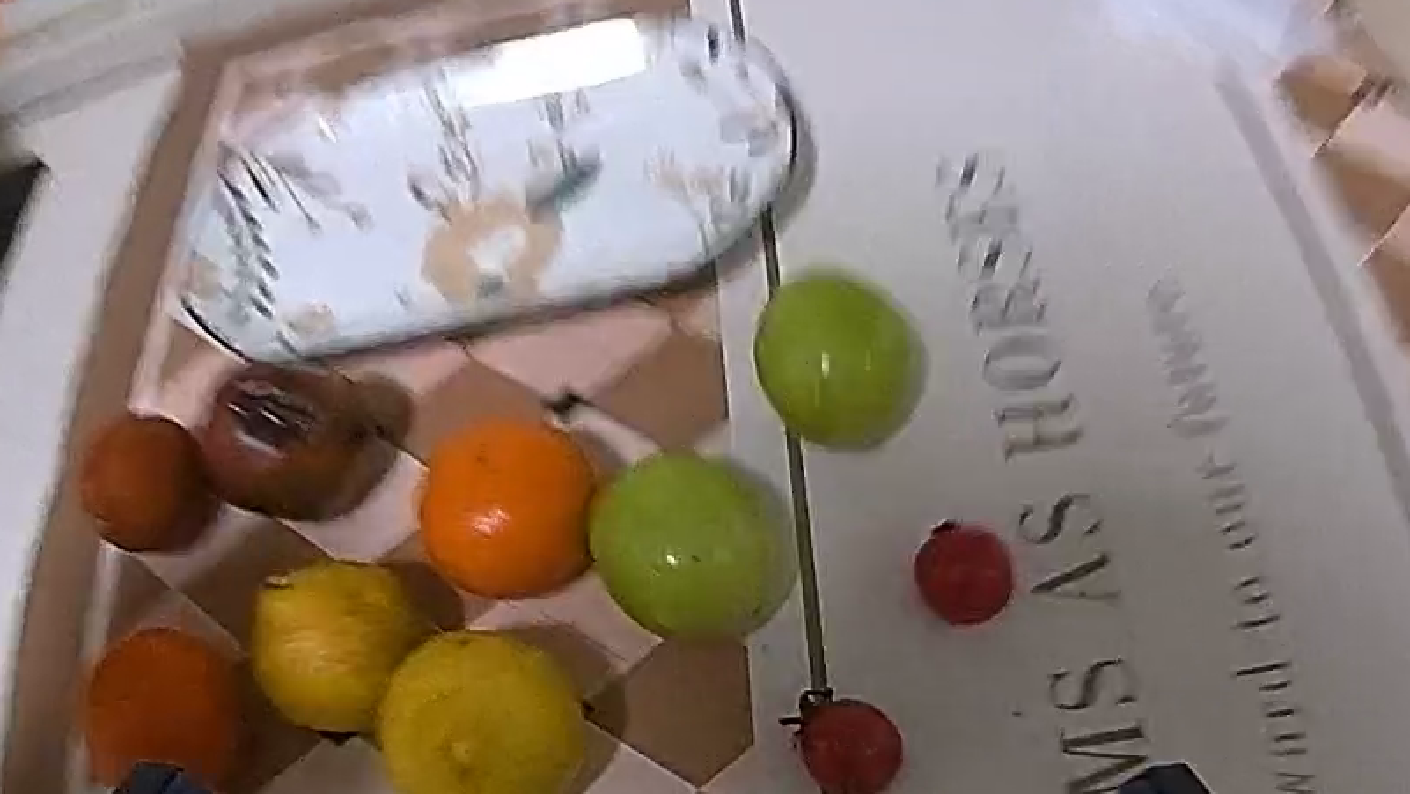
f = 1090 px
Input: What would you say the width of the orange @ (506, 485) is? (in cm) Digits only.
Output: 5.7
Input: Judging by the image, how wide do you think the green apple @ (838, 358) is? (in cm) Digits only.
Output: 5.6
